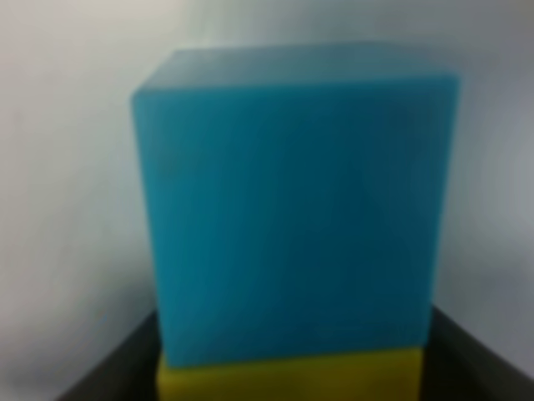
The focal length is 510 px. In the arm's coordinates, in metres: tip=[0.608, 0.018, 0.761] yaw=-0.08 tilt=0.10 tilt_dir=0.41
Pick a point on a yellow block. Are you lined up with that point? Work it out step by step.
Yellow block: at (289, 377)
Spot straight below the gripper: (279, 327)
Offset right in the picture ≈ -0.001 m
Offset up in the picture ≈ 0.005 m, ignoring height (the point only appears below the landing spot because of the viewpoint)
Picture right, in the arm's axes = (cos(yaw), sin(yaw)) = (cos(-0.08), sin(-0.08)) = (0.997, -0.080)
Picture up, in the arm's axes = (-sin(yaw), cos(yaw)) = (0.080, 0.997)
Move = offset right * picture right + offset up * picture up = -0.001 * (0.997, -0.080) + 0.005 * (0.080, 0.997) = (-0.001, 0.005) m
New position = tip + move = (0.608, 0.018) + (-0.001, 0.005) = (0.607, 0.023) m
Length of the move = sqrt((-0.001)^2 + 0.005^2) = 0.005 m
Lined up (within 0.02 m)? 0.005 < 0.02, so yes
